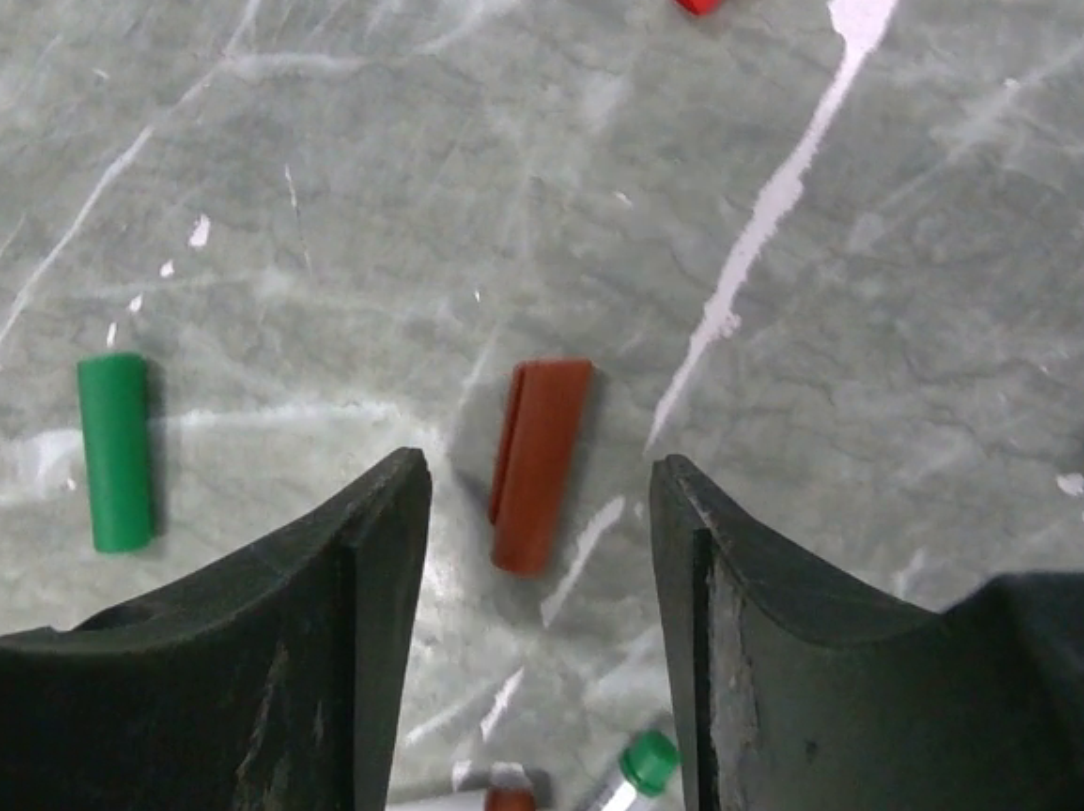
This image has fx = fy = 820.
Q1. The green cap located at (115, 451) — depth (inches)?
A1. around 6.5 inches

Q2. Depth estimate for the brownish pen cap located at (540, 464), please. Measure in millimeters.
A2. around 153 millimeters

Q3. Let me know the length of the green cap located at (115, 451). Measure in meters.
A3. around 0.041 meters

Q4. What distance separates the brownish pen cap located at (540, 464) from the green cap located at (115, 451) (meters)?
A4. around 0.089 meters

